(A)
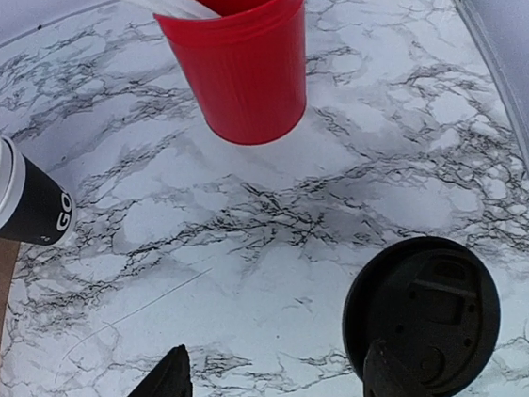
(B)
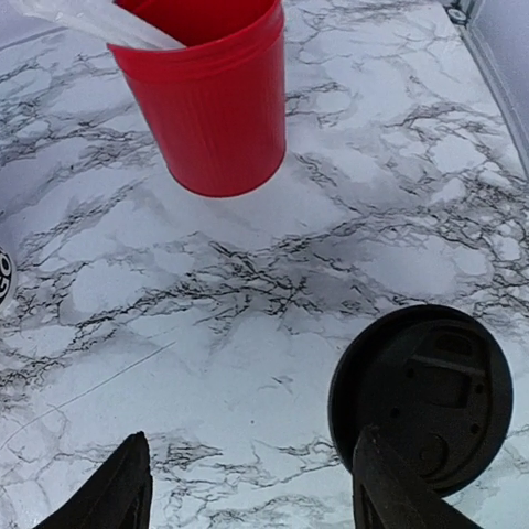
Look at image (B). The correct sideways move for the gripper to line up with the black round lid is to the right.
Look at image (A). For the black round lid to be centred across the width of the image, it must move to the left.
